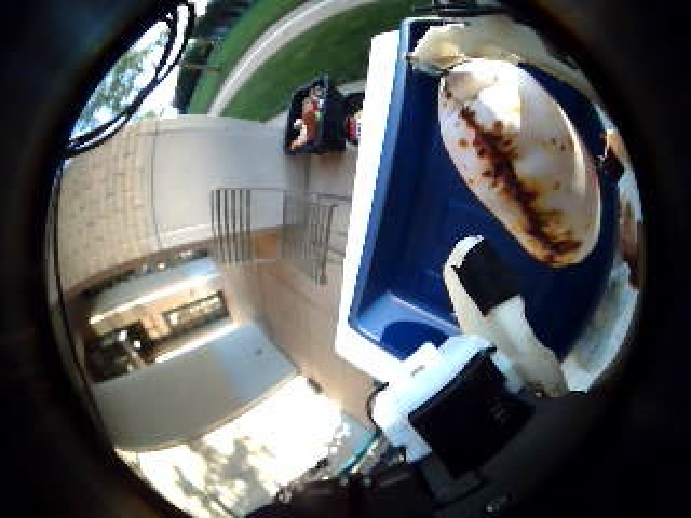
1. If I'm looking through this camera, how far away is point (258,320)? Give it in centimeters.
334.7 centimeters.
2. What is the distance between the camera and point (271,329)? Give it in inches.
115.6 inches.
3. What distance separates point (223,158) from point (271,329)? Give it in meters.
3.081 meters.
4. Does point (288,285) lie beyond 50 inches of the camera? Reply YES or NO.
YES.
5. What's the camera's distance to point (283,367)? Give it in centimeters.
273.8 centimeters.
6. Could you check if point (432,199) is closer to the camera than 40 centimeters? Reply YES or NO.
YES.
